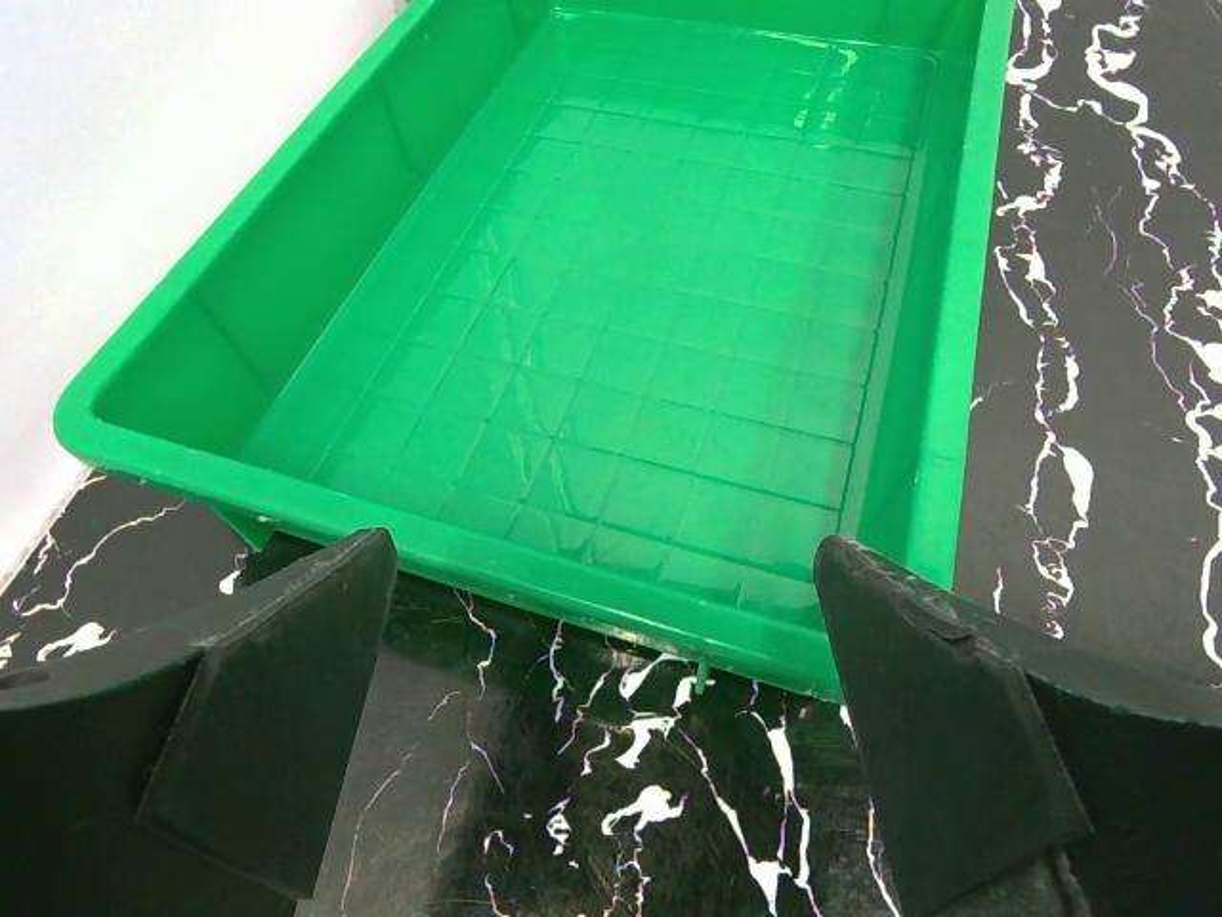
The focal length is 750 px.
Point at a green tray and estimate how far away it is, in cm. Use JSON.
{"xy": [592, 304], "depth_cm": 30.2}
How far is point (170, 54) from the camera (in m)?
0.325
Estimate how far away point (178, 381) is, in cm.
23.9
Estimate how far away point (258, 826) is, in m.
0.094
